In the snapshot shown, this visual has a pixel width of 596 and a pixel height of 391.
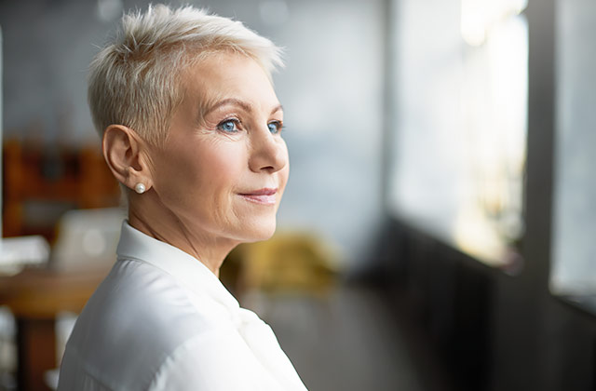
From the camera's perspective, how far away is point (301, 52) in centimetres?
714

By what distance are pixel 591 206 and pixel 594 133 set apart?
1.00ft

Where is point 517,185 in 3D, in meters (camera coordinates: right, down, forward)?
(1.52, -0.07, 3.81)

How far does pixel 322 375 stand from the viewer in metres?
3.88

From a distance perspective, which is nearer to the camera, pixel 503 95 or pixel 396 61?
pixel 503 95

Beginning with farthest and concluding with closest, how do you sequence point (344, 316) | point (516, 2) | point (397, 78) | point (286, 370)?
point (397, 78) > point (344, 316) > point (516, 2) > point (286, 370)

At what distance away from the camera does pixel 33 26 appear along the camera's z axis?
6.93 m

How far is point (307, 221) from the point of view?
23.7 ft

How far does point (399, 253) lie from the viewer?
21.4 ft

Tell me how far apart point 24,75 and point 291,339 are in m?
4.88

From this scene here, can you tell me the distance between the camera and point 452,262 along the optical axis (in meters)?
4.29

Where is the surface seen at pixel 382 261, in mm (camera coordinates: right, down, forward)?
(1108, 863, 7227)

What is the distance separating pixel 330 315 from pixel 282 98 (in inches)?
127

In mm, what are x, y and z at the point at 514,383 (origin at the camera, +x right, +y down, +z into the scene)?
(1110, 962, 2818)

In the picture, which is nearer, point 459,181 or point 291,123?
point 459,181

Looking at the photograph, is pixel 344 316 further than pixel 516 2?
Yes

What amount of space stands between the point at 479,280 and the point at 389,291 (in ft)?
9.87

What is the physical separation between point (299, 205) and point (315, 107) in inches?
50.9

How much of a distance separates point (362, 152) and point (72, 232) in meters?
4.61

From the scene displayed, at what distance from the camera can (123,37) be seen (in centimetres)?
71

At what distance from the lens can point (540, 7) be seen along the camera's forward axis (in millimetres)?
2527

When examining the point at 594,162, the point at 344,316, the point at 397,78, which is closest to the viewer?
the point at 594,162

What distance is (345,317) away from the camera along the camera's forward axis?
5383mm
